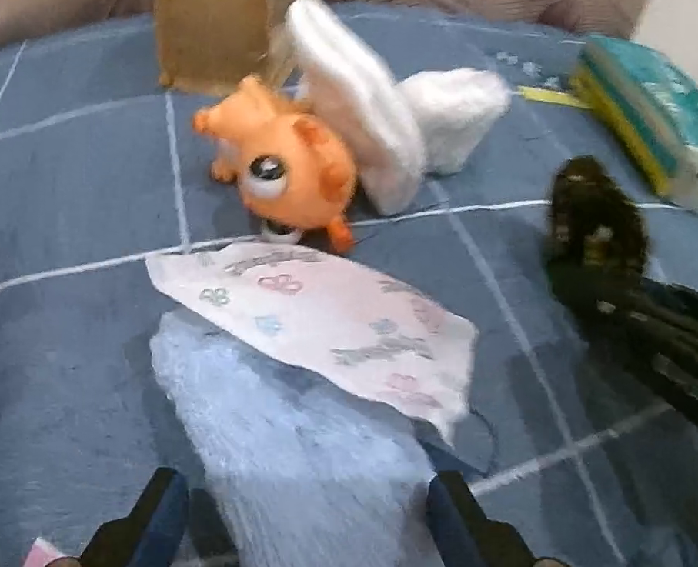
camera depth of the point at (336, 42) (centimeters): 16.7
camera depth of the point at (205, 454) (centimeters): 10.7
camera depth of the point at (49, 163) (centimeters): 21.2
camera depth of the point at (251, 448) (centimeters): 10.9
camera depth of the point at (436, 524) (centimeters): 10.2
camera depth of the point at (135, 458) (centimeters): 13.3
